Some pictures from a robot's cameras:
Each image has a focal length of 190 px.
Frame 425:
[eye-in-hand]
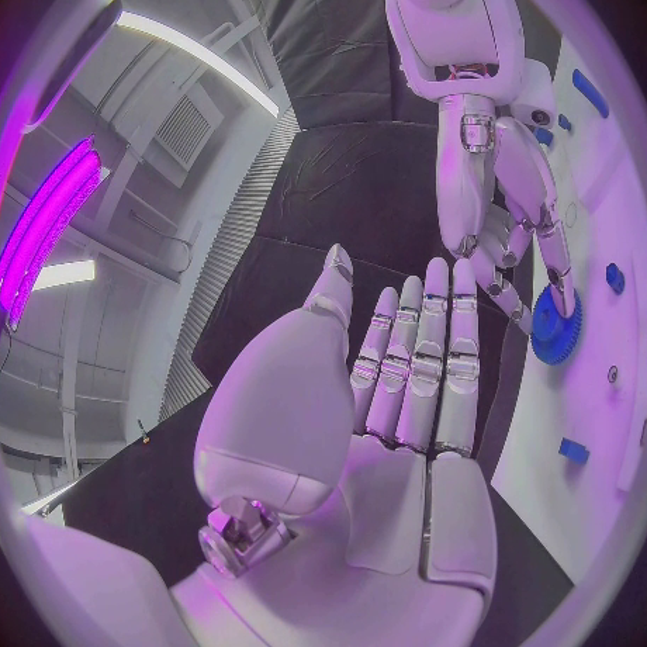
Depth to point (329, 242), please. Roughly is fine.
Its depth is about 32 in.
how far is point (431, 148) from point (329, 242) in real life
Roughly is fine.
Best guess: 26 in.
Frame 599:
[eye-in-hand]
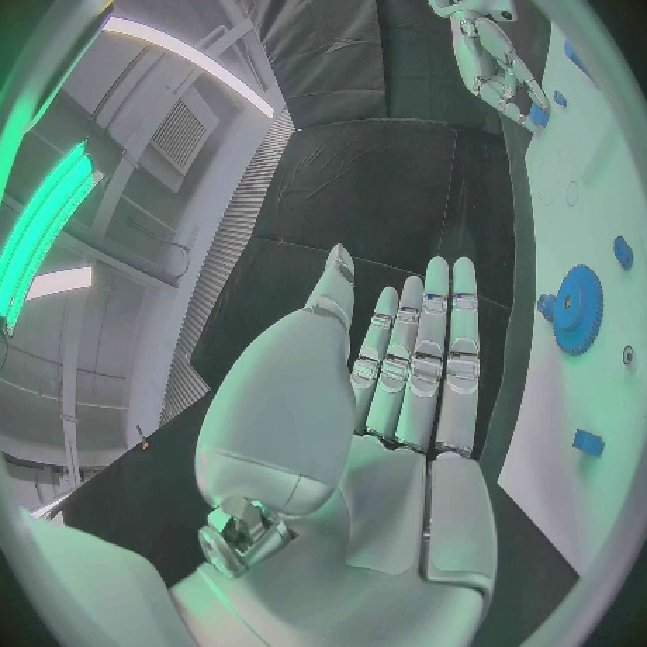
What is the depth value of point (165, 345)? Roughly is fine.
The camera is 50 in from point (165, 345).
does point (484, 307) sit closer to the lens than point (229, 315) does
yes
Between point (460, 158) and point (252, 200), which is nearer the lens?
Looks like point (460, 158).
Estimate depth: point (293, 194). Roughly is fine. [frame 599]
The camera is 37 in from point (293, 194).
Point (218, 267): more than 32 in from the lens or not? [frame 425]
yes
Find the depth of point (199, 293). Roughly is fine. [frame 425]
Point (199, 293) sits about 48 in away.
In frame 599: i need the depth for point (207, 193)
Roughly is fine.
I'd say 53 in.
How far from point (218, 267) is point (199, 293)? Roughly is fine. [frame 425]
Around 9 in.
